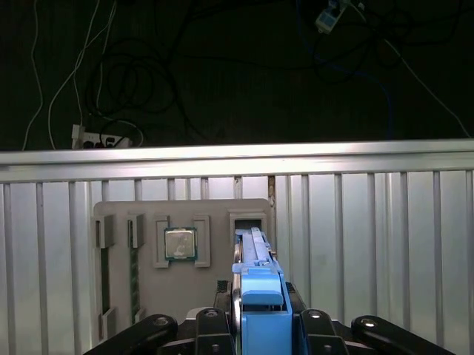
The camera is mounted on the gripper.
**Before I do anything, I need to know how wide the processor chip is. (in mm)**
36 mm.

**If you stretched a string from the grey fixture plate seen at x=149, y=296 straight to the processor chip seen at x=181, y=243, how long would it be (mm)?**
79 mm.

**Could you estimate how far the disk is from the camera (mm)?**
177 mm.

